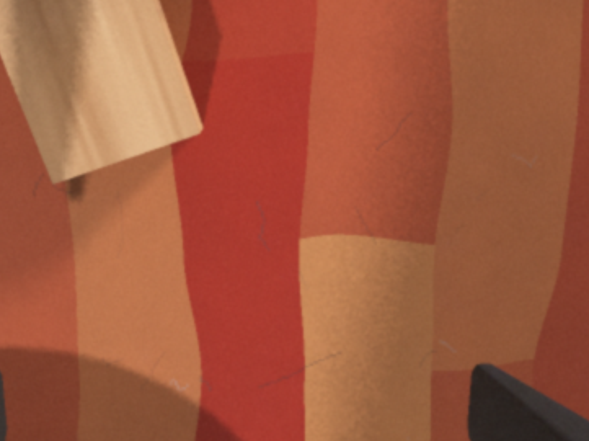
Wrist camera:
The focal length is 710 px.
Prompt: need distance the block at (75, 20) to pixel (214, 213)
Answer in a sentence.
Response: Going straight from the block at (75, 20) to pixel (214, 213) covers 6.1cm.

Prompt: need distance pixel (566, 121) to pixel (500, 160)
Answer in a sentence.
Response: Going straight from pixel (566, 121) to pixel (500, 160) covers 2.0cm.

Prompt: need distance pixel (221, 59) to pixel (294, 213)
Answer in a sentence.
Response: Going straight from pixel (221, 59) to pixel (294, 213) covers 4.4cm.

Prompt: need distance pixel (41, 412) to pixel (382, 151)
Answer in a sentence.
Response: Going straight from pixel (41, 412) to pixel (382, 151) covers 12.0cm.

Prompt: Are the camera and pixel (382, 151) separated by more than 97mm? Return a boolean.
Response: true

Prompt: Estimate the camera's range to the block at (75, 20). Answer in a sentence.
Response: From where the picture was taken, the block at (75, 20) is about 15.6cm away.

